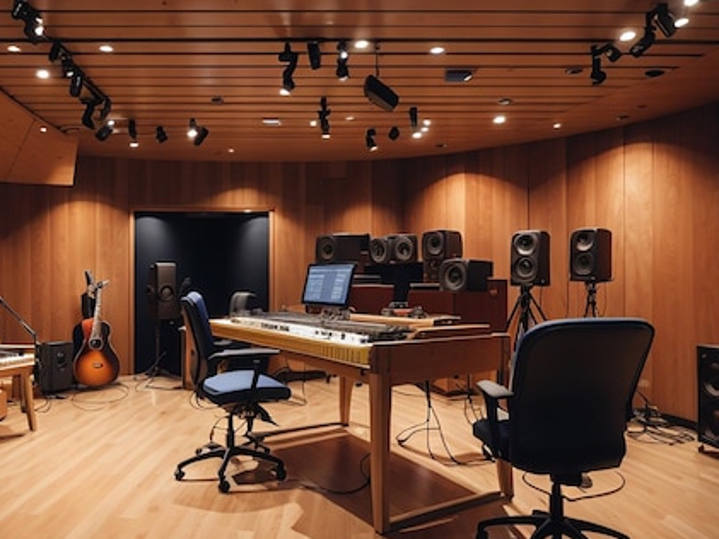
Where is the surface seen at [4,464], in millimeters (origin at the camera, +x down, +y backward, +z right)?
(1299, -3223, -2361)

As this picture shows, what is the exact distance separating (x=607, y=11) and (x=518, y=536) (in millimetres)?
3060

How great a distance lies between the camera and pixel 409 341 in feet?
8.54

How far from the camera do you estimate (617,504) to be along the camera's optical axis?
299 cm

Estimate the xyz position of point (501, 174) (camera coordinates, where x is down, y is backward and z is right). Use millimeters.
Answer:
(-1110, -6529, 1651)

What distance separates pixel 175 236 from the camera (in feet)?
22.7

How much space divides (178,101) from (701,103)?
182 inches

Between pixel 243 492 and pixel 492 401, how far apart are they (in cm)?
157

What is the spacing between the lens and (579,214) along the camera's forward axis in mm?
5906

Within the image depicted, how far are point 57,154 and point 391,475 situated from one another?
506 cm

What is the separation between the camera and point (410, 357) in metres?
2.59

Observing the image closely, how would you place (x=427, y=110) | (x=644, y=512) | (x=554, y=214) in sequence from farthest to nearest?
1. (x=554, y=214)
2. (x=427, y=110)
3. (x=644, y=512)

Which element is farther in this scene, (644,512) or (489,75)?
(489,75)

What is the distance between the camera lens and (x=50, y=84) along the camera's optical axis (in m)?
4.22

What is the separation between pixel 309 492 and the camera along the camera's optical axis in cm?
298

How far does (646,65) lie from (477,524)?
3.53m

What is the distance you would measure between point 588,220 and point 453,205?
156 centimetres

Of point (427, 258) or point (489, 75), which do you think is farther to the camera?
point (427, 258)

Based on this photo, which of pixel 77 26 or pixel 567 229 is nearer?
pixel 77 26

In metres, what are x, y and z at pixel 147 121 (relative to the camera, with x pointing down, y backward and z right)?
(-1.50, -5.26, -2.17)

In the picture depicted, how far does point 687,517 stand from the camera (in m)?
2.85

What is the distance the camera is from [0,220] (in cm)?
612

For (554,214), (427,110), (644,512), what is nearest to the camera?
(644,512)
